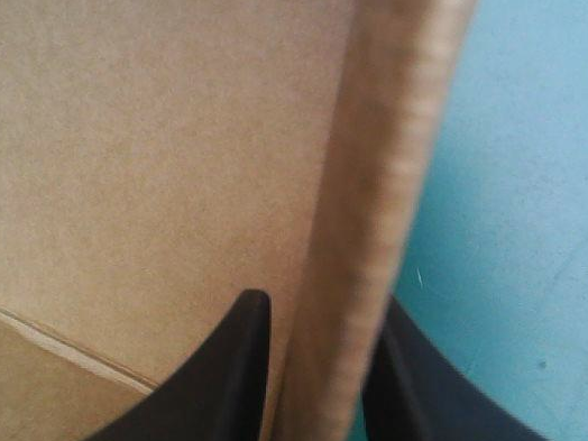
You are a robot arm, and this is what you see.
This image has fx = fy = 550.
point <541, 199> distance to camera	30.4 cm
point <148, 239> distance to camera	16.6 cm
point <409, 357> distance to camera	9.2 cm
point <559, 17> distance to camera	31.3 cm
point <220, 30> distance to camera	14.8 cm
